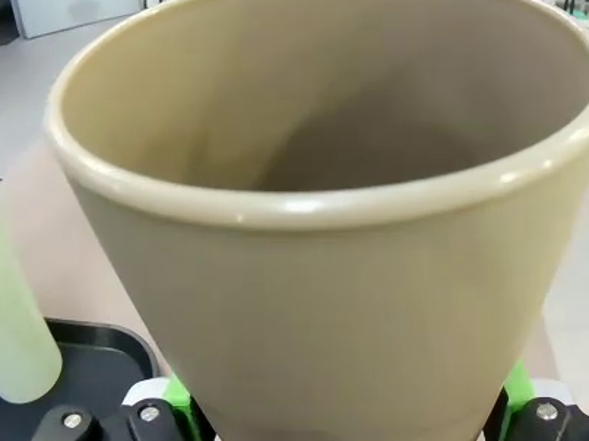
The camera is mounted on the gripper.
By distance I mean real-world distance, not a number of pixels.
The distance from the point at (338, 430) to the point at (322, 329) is twenty-nine millimetres.
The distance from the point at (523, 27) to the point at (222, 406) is eighty-eight millimetres.
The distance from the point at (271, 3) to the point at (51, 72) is three thousand five hundred forty-eight millimetres.
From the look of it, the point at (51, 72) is three thousand one hundred forty millimetres from the camera.
